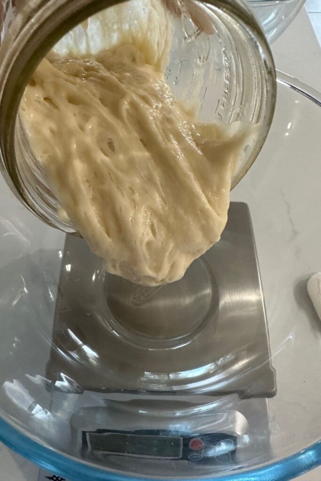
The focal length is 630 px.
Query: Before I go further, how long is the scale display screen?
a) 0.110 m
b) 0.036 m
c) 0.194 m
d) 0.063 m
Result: d)
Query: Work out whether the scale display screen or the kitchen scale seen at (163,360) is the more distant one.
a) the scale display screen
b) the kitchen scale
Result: b)
